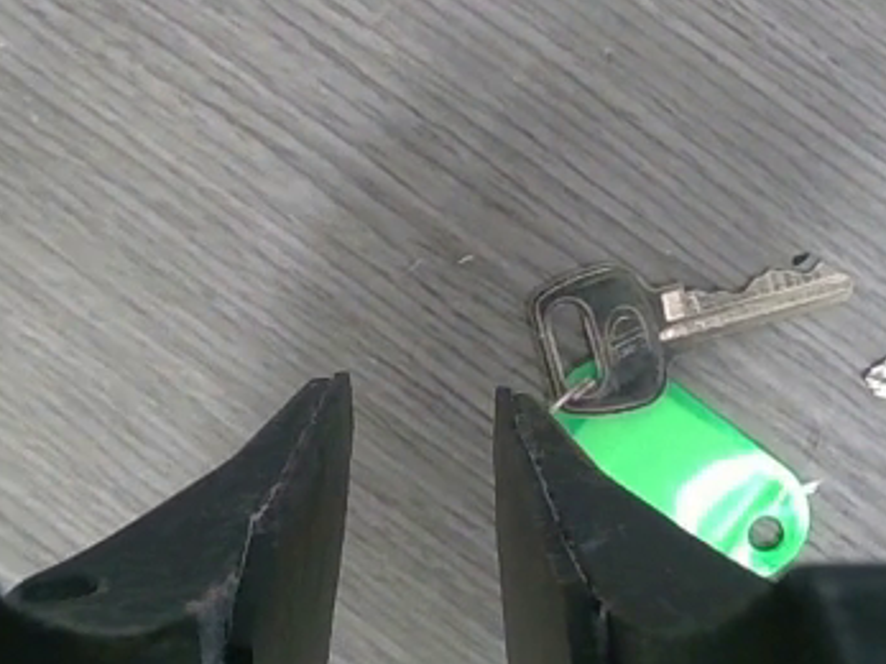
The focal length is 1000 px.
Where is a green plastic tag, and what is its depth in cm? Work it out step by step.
Position in the image: (667, 450)
Opposite edges: (622, 413), (800, 547)
Span in pixels = √((800 − 622)² + (547 − 413)²) = 223 px
True span ≈ 3.8 cm
Depth = focal length × true span / span in pixels = 1000 × 3.8 / 223 = 17.0 cm
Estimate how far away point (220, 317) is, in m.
0.172
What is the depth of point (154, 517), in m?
0.095
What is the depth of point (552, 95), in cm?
16.5
